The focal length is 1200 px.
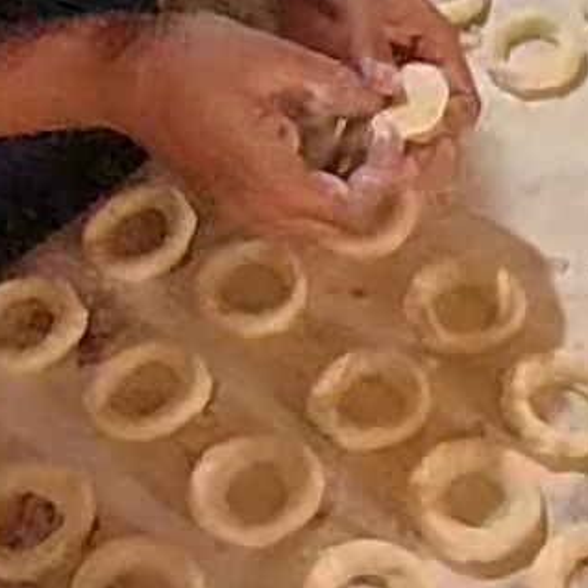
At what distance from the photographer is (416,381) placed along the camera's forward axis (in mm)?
632

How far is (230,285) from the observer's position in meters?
0.68

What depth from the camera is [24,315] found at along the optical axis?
68.1cm

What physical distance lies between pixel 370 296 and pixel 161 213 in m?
0.14

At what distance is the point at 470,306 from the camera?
2.185ft

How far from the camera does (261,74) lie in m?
0.56

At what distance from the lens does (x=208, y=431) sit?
0.63 meters

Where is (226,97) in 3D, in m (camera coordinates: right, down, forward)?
(-0.030, -0.088, 0.563)

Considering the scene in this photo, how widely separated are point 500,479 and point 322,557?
0.10 meters

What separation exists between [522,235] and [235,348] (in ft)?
0.58

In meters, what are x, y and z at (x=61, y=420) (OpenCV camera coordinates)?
(-0.122, 0.067, 0.643)

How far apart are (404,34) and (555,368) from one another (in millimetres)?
187

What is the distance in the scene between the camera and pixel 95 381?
657 millimetres

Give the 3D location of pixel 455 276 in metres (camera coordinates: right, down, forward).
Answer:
(0.091, -0.010, 0.677)

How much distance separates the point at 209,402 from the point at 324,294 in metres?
0.09

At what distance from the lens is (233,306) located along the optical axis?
66.9cm

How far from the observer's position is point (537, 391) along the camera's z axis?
622 mm

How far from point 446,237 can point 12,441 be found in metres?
0.26
